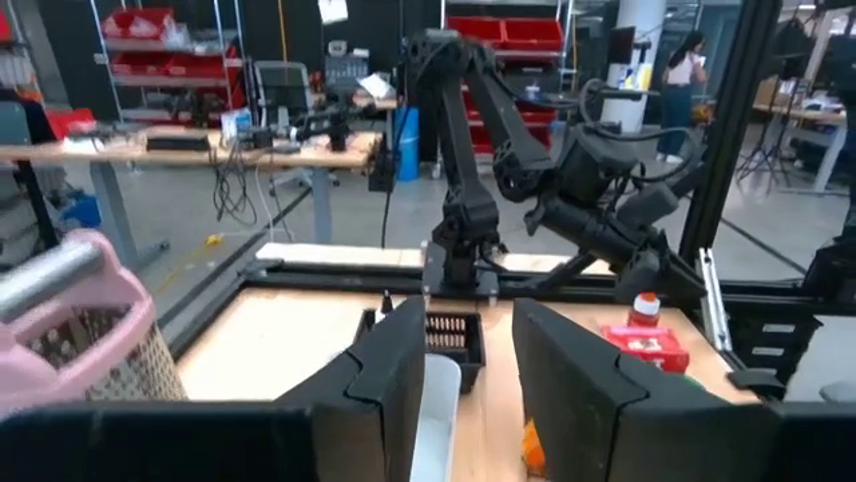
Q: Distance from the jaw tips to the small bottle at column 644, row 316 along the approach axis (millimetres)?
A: 306 millimetres
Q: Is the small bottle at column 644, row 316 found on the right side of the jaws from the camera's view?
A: yes
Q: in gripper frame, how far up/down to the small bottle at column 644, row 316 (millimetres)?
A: down 171 millimetres
